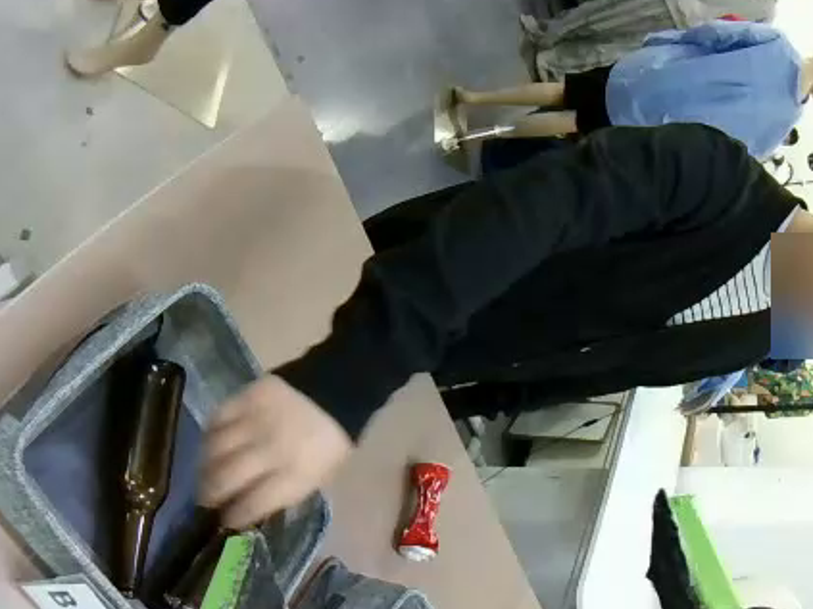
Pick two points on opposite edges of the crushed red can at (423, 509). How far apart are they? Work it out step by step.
Real size ≈ 12.7 cm
Opposite edges: (416, 560), (430, 463)
Apparent size = √((430 - 416)² + (560 - 463)²) = 98 px
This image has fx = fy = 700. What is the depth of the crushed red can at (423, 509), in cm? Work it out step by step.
Distance = focal length · real size / apparent size = 700 · 12.7 / 98 = 90.7 cm
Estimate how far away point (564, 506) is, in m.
2.49
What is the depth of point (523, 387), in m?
1.07
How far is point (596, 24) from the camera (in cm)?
337.4
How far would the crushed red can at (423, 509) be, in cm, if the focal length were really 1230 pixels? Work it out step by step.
Distance = focal length · real size / apparent size = 1230 · 12.7 / 98 = 159.4 cm
